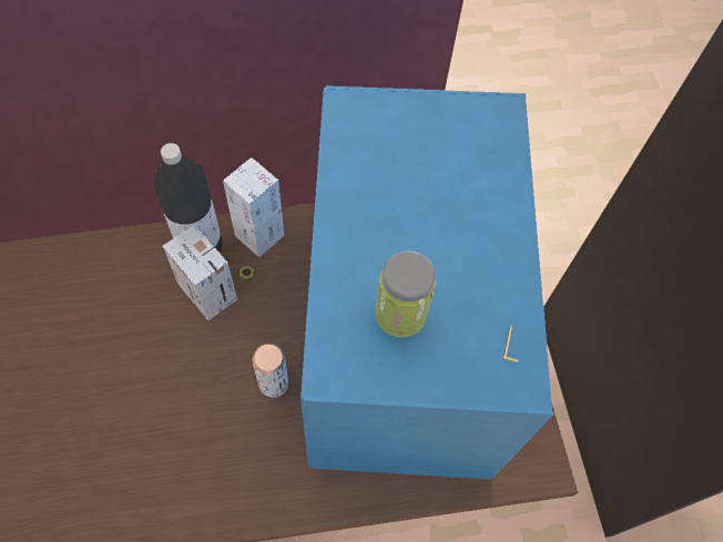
Question: Let me know the depth of the jar at (405, 294).
Answer: 33.5 inches.

Question: Distance from camera: which is greater, the box at (254, 206) or point (469, 539)?
Answer: Point (469, 539).

Question: Distance of the can at (271, 369) relative to the jar at (405, 294)?
Answer: 16.4 inches.

Question: What's the distance to point (364, 457) from the camera position?
Answer: 45.9 inches.

Question: Can you estimate how far the bottle at (185, 195) is from the box at (254, 206)?
Answer: 4.9 inches.

Question: Measured from the camera, is point (417, 113) farther than point (234, 222)?
Answer: No.

